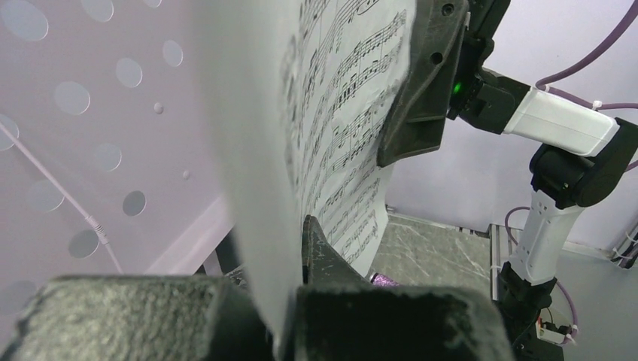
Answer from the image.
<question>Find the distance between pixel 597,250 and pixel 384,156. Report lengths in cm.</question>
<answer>96.4 centimetres</answer>
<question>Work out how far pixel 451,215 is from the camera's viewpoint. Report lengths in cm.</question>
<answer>97.1 centimetres</answer>
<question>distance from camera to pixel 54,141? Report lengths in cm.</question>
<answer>19.1 centimetres</answer>
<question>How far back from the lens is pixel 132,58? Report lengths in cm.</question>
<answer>22.6 centimetres</answer>
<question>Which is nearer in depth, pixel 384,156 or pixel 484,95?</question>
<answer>Pixel 384,156</answer>
